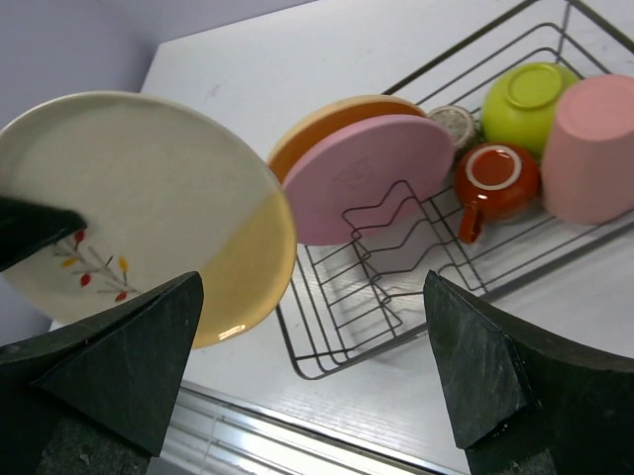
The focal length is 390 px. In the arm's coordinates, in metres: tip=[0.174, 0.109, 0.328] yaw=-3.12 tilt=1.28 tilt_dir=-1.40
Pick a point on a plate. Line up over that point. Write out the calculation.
Plate: pixel (174, 197)
Going straight down, the gripper lands at: (456, 349)
Gap right in the picture ≈ -0.123 m
Gap up in the picture ≈ 0.080 m
Picture right, in the arm's axes = (cos(yaw), sin(yaw)) = (cos(-3.12), sin(-3.12)) = (-1.000, -0.022)
Picture up, in the arm's axes = (-sin(yaw), cos(yaw)) = (0.022, -1.000)
Move = gap right × picture right + gap up × picture up = -0.123 × (-1.000, -0.022) + 0.080 × (0.022, -1.000) = (0.125, -0.077) m
New position = tip + move = (0.174, 0.109) + (0.125, -0.077) = (0.299, 0.032) m
Distance to move = √(0.125² + (-0.077)²) = 0.147 m
Lined up before moving (within 0.02 m)? 0.147 ≥ 0.02, so no
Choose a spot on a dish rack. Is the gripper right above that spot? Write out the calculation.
Dish rack: pixel (351, 307)
Going straight down, the gripper lands at: (456, 349)
Gap right in the picture ≈ -0.122 m
Gap up in the picture ≈ 0.056 m
Picture right, in the arm's axes = (cos(yaw), sin(yaw)) = (cos(-3.12), sin(-3.12)) = (-1.000, -0.022)
Picture up, in the arm's axes = (-sin(yaw), cos(yaw)) = (0.022, -1.000)
Move = gap right × picture right + gap up × picture up = -0.122 × (-1.000, -0.022) + 0.056 × (0.022, -1.000) = (0.123, -0.053) m
New position = tip + move = (0.174, 0.109) + (0.123, -0.053) = (0.297, 0.056) m
Distance to move = √(0.123² + (-0.053)²) = 0.134 m
Lined up (within 0.02 m)? 0.134 ≥ 0.02, so no
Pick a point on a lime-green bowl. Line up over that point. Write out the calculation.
Lime-green bowl: pixel (520, 103)
Going straight down, the gripper lands at: (456, 349)
Gap right in the picture ≈ 0.103 m
Gap up in the picture ≈ 0.231 m
Picture right, in the arm's axes = (cos(yaw), sin(yaw)) = (cos(-3.12), sin(-3.12)) = (-1.000, -0.022)
Picture up, in the arm's axes = (-sin(yaw), cos(yaw)) = (0.022, -1.000)
Move = gap right × picture right + gap up × picture up = 0.103 × (-1.000, -0.022) + 0.231 × (0.022, -1.000) = (-0.098, -0.233) m
New position = tip + move = (0.174, 0.109) + (-0.098, -0.233) = (0.076, -0.124) m
Distance to move = √((-0.098)² + (-0.233)²) = 0.253 m
Lined up before moving (within 0.02 m)? 0.253 ≥ 0.02, so no
